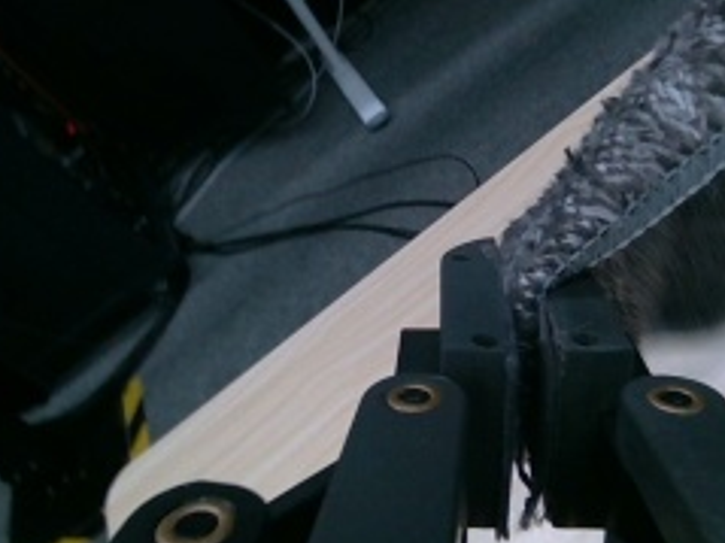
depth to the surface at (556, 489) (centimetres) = 8
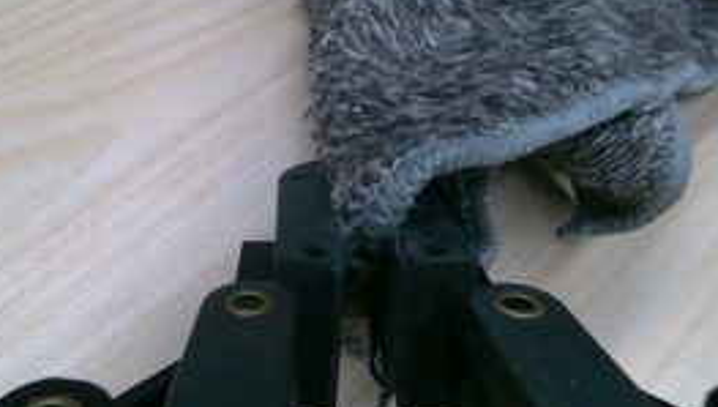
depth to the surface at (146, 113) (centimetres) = 17
